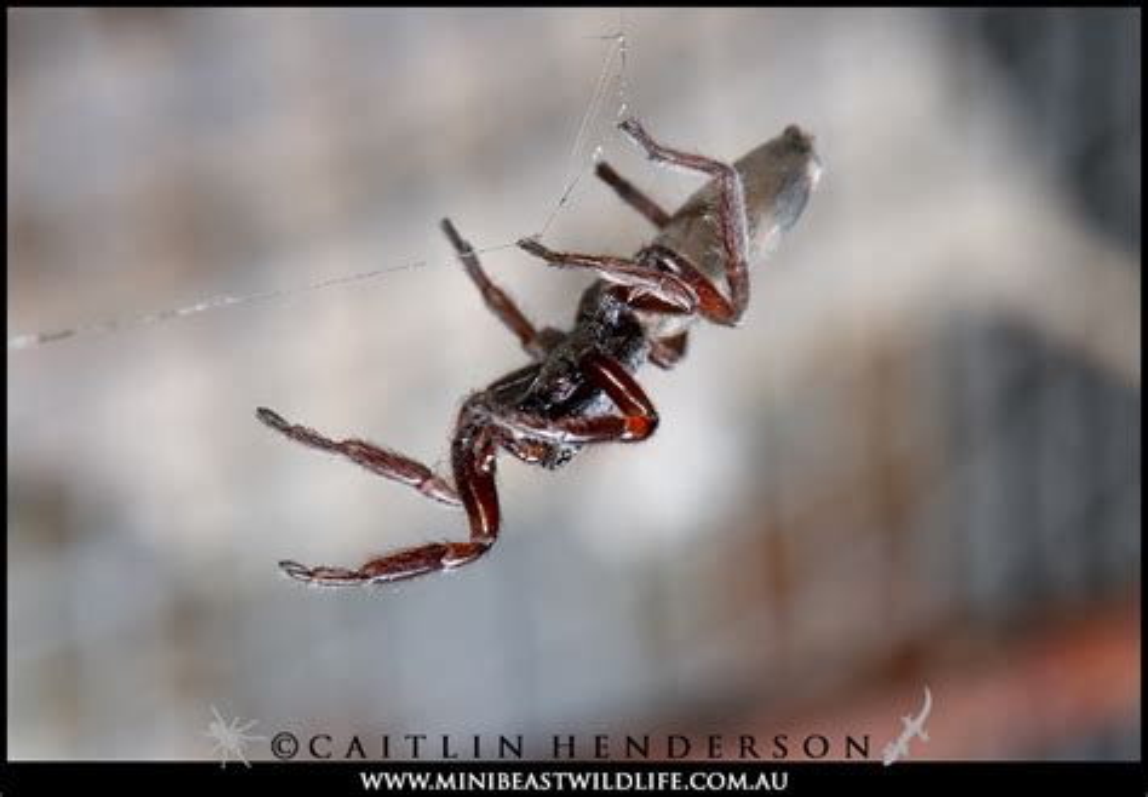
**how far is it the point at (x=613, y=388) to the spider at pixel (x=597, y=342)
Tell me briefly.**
About 0.2 cm.

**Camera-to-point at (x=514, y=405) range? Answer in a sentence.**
That's 6.6 cm.

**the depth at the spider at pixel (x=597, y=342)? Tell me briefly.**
6.8 cm.

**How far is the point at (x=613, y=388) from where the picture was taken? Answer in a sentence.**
I'd say 6.7 cm.

